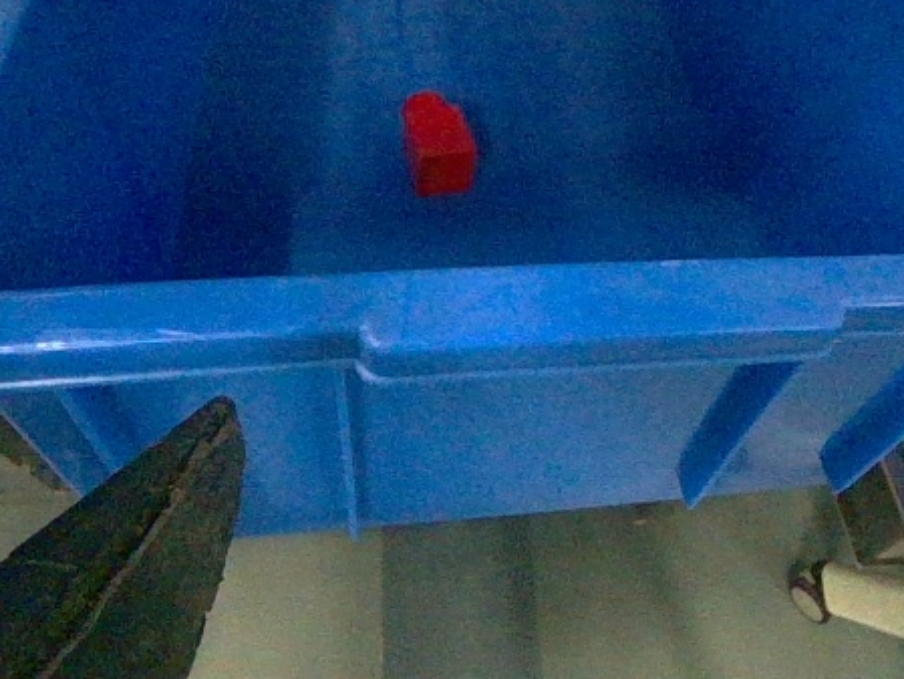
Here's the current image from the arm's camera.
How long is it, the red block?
0.056 m.
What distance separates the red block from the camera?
0.433 m.
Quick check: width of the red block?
0.037 m.
